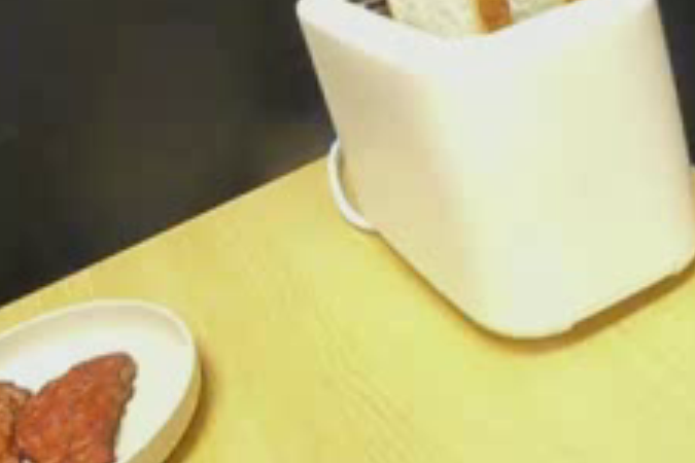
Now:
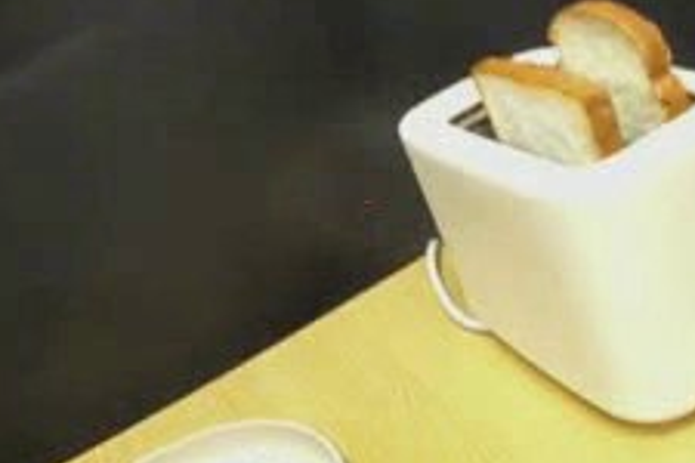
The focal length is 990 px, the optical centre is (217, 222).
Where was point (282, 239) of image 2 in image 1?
[181, 124]
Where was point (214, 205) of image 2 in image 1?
[113, 85]
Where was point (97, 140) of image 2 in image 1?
out of view
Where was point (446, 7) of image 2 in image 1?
out of view
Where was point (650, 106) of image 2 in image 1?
out of view
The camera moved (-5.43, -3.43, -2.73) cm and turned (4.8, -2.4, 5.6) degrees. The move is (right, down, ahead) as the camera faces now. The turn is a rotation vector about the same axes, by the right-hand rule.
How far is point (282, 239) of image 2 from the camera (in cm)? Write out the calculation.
Same point in image 1: (181, 124)
Lens distortion: too large to triangulate
Depth by eye: about 81.1 cm
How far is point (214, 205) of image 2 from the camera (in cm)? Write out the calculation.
Same point in image 1: (113, 85)
Lens distortion: too large to triangulate
Depth by eye: about 79.0 cm
